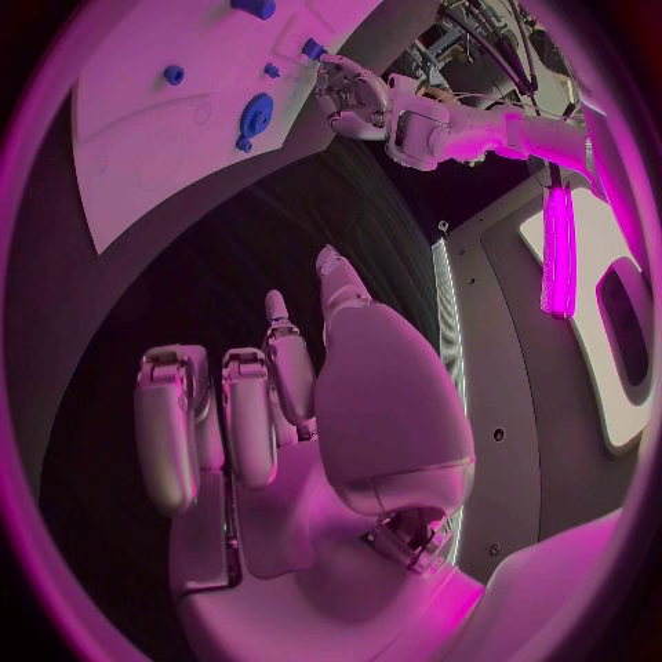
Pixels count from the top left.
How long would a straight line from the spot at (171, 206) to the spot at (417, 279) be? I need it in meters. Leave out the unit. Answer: 2.07
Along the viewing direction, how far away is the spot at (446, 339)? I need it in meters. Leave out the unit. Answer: 1.93
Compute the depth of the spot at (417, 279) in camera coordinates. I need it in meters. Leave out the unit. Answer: 1.84
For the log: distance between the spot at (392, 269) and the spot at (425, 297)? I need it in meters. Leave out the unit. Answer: 0.77
